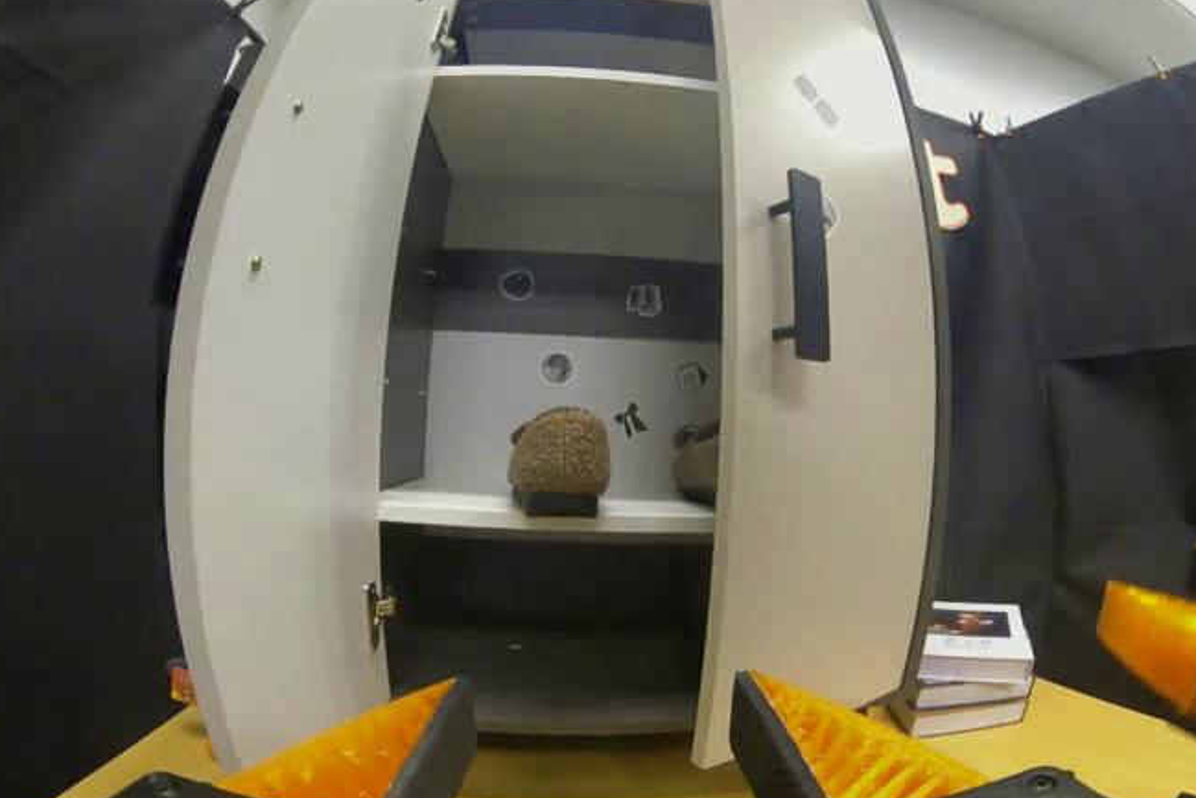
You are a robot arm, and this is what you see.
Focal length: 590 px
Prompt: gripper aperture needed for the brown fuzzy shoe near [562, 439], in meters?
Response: It's about 0.074 m across.

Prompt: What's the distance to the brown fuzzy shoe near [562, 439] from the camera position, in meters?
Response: The brown fuzzy shoe near [562, 439] sits about 0.419 m away.

